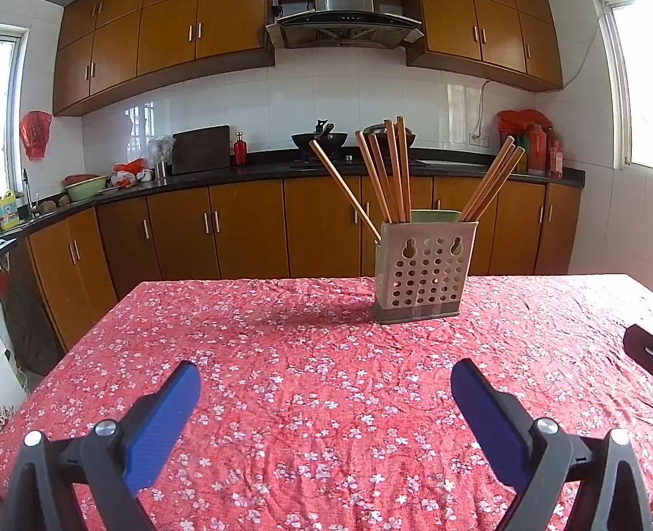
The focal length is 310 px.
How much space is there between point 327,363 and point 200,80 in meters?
2.146

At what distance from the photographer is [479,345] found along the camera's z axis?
351mm

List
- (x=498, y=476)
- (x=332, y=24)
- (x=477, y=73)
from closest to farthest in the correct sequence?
(x=498, y=476) < (x=332, y=24) < (x=477, y=73)

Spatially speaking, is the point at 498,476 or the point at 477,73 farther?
the point at 477,73

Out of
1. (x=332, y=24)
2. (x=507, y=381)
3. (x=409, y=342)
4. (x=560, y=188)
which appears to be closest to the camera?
(x=507, y=381)

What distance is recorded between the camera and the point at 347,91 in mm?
1791

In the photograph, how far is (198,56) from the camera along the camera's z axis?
52.24 inches

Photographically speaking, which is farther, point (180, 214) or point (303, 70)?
point (303, 70)

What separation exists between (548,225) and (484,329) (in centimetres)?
172.1

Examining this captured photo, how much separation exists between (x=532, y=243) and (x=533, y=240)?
0.025 m

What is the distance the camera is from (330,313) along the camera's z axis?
44.3 centimetres

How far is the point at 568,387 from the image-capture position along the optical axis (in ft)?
0.823

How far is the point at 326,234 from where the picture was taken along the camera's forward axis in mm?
1553

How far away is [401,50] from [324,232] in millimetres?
1436

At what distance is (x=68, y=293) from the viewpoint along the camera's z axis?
1141 mm

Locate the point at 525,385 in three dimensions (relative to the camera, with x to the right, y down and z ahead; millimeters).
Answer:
(225, 133, 271)

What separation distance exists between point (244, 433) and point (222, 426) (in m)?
0.025

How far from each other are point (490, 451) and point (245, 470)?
209 millimetres

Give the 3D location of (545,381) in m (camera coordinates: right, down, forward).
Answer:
(0.259, 0.133, 0.271)

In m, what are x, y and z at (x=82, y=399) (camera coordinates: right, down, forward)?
(-0.291, 0.154, 0.248)

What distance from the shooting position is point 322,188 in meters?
1.467

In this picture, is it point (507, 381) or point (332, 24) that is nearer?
point (507, 381)

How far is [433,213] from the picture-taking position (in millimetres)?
417
